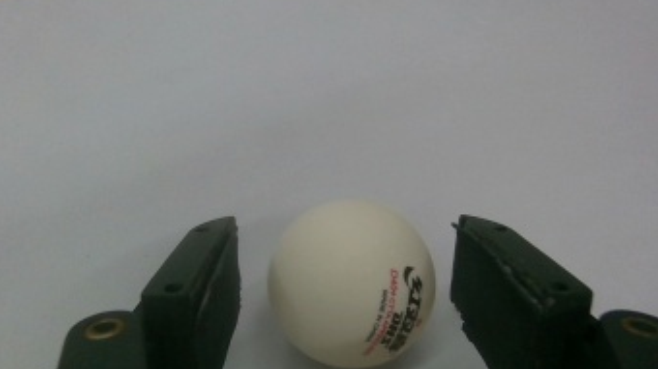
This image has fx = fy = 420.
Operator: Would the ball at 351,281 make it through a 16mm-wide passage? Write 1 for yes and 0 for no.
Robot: 0
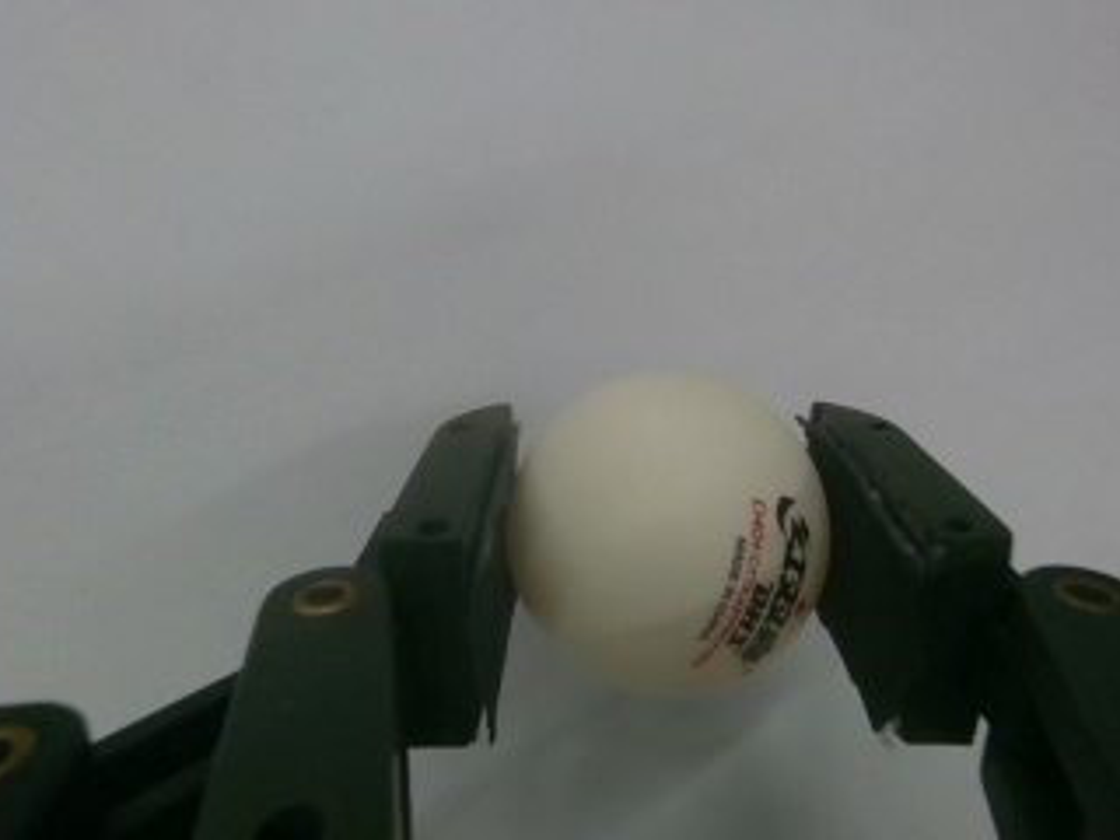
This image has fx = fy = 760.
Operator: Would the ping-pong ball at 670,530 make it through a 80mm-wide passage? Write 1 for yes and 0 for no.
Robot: 1
